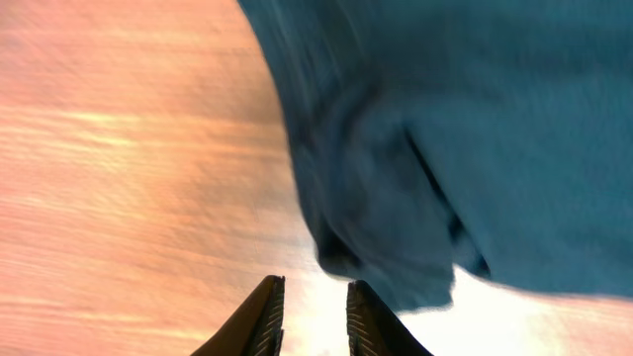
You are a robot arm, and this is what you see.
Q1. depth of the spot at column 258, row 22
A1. 162 mm

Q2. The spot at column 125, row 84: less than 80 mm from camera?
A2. no

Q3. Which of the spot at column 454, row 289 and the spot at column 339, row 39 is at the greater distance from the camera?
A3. the spot at column 454, row 289

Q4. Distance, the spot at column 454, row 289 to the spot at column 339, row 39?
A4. 160 mm

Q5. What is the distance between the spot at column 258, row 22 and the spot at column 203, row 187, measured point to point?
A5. 102 mm

